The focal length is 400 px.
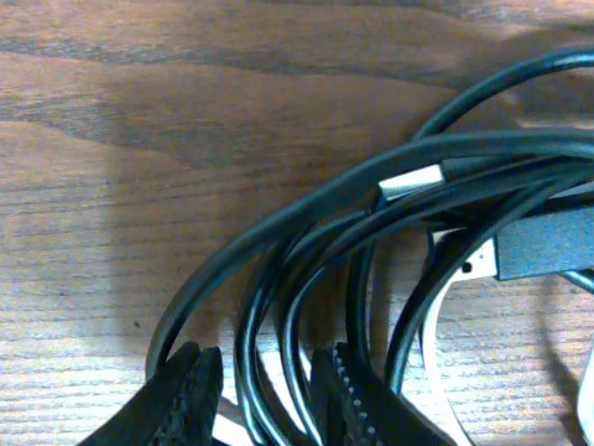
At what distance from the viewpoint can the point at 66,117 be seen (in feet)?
0.289

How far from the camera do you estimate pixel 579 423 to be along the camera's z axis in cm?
11.2

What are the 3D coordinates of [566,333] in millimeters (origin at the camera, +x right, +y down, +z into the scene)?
(68, 28, 107)

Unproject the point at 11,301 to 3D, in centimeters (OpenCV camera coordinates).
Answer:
(-7.2, 2.0, 9.5)

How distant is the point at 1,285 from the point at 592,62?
14.8 cm

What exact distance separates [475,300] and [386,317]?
0.074ft

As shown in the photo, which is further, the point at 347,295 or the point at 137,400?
the point at 347,295

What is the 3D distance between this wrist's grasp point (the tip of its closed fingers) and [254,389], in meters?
0.009

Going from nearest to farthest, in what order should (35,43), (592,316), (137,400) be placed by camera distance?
(137,400) < (35,43) < (592,316)

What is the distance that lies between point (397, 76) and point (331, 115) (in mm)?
17

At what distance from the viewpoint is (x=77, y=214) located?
0.303 ft

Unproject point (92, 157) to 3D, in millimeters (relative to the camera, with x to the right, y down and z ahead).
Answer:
(-48, -15, 90)

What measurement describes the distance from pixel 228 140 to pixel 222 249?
26 millimetres

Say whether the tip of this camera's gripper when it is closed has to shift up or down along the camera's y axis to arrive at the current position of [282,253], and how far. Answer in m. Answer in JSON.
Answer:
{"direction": "up", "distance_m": 0.027}

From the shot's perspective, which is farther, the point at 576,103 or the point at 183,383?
the point at 576,103

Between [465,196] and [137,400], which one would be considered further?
[465,196]

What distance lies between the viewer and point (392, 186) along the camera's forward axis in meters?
0.093

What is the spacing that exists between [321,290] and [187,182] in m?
0.042

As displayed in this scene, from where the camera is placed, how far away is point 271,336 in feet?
0.332

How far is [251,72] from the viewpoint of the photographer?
90 mm

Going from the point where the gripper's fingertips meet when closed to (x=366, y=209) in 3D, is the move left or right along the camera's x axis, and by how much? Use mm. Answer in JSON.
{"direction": "right", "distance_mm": 24}

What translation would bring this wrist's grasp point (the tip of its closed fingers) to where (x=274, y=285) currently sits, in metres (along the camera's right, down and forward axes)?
(0.003, -0.019, 0.001)

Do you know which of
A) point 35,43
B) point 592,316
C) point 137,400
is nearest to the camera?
point 137,400

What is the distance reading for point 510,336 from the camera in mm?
106

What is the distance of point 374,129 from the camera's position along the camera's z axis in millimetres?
94

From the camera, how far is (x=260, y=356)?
10.2 centimetres

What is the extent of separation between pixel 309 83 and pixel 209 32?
25 millimetres
